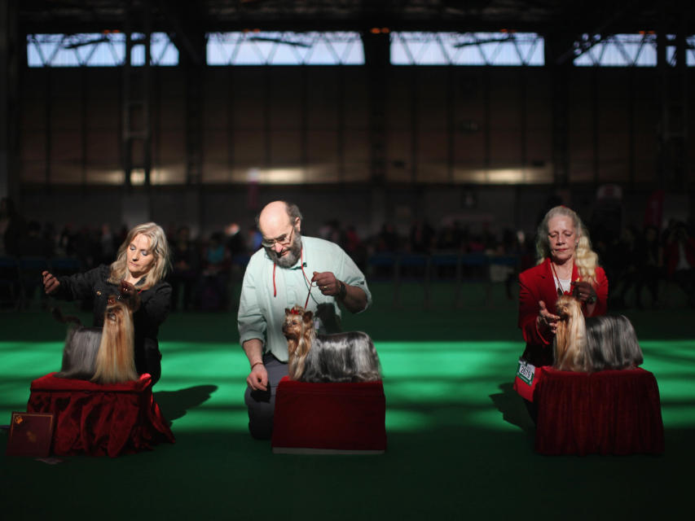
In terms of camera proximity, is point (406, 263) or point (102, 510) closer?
point (102, 510)

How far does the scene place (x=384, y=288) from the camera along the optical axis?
52.8 feet

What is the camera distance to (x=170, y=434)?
3.55 m

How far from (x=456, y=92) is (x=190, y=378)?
67.6ft

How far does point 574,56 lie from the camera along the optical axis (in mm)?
23276

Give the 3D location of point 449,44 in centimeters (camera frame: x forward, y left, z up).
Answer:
(2390, -391, 832)

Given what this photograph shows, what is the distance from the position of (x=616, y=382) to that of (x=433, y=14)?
22.2m

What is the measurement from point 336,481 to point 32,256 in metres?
8.69

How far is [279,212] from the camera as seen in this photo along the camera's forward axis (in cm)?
327

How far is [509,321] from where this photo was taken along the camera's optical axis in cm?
906

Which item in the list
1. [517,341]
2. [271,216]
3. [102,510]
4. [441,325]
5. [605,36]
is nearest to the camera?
[102,510]

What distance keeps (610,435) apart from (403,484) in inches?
47.2

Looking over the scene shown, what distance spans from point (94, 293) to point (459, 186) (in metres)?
21.1

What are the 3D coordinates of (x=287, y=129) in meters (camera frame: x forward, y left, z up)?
(23.54, 2.30, 4.99)

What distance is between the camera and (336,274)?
3498 millimetres

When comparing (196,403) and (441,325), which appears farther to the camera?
(441,325)

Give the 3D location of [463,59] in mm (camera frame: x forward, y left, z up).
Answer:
(23819, -4427, 7696)

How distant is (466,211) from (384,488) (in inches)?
836

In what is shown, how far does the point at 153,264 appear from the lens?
11.6 ft

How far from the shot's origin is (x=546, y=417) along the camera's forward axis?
10.7 ft

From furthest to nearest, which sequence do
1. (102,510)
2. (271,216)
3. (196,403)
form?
(196,403), (271,216), (102,510)

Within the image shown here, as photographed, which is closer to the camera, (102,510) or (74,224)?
(102,510)

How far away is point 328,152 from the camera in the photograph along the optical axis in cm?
2351
